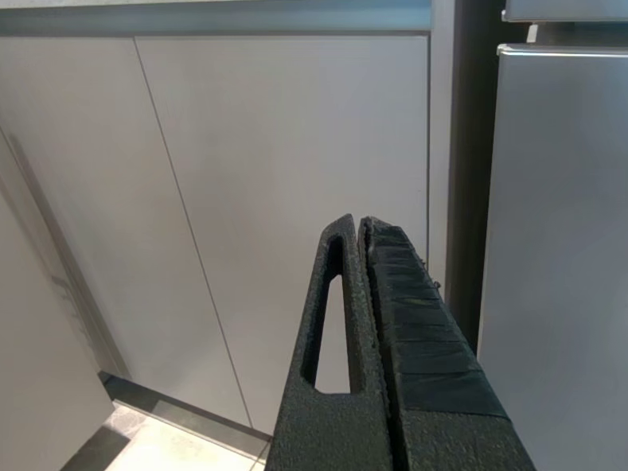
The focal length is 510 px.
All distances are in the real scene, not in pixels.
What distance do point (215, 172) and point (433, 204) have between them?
25.3 centimetres

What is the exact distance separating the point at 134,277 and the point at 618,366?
654mm

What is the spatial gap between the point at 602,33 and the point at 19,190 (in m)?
0.792

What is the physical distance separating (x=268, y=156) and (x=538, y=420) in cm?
36.6

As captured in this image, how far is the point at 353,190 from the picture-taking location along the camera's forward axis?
1.723 ft

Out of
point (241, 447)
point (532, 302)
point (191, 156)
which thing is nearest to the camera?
point (532, 302)

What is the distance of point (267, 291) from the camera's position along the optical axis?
668 mm

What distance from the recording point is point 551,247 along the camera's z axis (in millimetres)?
357

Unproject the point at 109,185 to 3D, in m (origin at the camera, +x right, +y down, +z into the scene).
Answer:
(-0.276, -0.066, 0.692)

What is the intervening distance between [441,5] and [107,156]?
449 mm

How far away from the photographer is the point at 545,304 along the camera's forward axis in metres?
0.383

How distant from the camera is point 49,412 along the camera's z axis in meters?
0.835

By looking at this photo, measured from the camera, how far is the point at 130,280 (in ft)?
2.615

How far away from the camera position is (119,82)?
0.583m

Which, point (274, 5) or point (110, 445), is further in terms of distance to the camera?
point (110, 445)

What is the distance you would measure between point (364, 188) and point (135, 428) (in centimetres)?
78.4

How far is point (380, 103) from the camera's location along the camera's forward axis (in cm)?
46.4

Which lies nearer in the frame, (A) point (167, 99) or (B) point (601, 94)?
(B) point (601, 94)

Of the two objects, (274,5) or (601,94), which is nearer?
(601,94)

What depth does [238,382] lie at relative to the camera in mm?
823

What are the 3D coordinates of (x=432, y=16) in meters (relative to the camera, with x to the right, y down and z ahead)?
(0.095, -0.177, 0.419)

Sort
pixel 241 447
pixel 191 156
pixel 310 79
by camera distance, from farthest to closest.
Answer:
pixel 241 447, pixel 191 156, pixel 310 79

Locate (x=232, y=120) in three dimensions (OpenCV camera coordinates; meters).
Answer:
(-0.086, -0.120, 0.544)
